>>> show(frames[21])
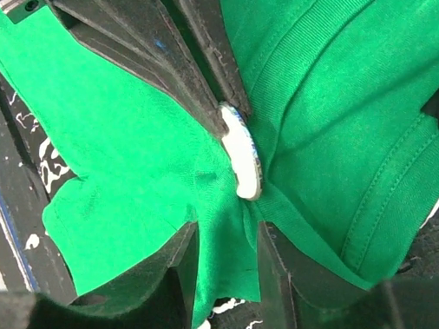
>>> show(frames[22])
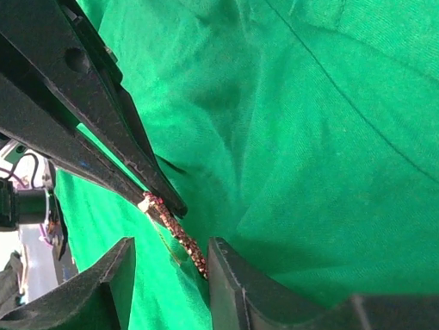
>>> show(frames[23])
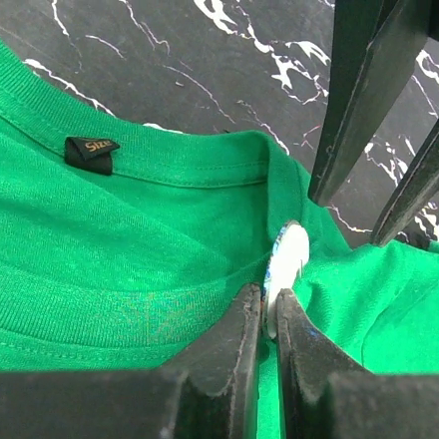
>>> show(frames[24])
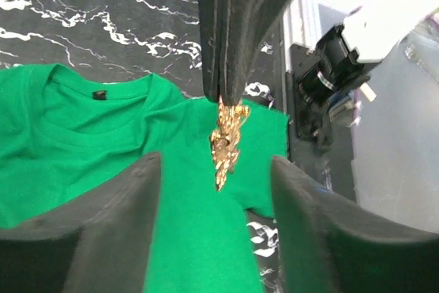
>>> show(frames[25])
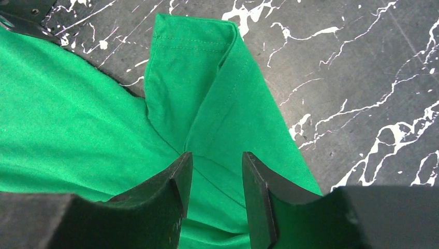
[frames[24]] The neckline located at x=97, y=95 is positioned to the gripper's left.
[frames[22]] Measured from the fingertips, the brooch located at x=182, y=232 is 9 mm away.
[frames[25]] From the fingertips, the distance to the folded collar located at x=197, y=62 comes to 72 mm.
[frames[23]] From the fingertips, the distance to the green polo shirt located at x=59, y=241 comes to 72 mm.
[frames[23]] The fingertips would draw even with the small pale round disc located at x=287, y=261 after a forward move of 6 mm.
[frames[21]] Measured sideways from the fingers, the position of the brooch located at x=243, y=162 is 6 mm right.
